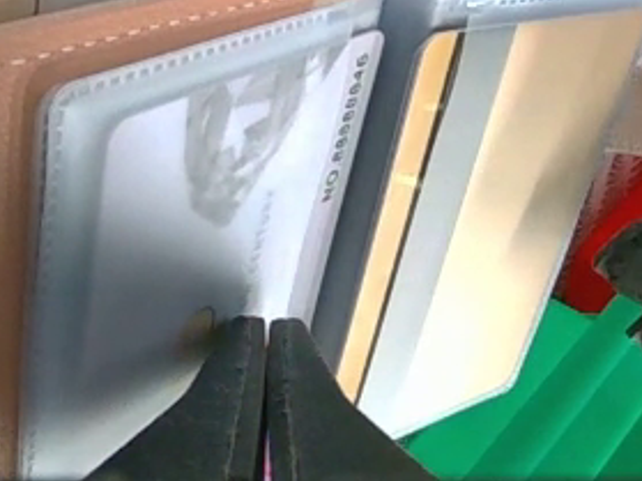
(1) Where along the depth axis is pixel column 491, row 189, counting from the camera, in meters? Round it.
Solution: 0.17m
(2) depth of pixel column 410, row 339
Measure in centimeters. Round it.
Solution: 18cm
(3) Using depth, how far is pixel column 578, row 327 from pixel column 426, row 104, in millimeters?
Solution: 161mm
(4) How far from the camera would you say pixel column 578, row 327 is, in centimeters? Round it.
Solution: 29cm
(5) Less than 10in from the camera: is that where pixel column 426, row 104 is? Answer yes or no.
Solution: Yes
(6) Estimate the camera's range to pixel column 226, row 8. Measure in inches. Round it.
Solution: 4in
